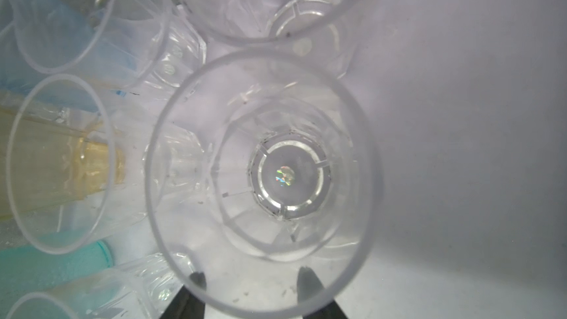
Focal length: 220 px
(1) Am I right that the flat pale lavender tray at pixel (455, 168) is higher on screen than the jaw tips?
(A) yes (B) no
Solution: (A) yes
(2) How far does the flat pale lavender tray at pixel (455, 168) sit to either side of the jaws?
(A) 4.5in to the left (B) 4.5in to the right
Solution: (B) 4.5in to the right
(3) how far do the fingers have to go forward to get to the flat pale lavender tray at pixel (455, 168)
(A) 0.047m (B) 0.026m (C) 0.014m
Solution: (A) 0.047m
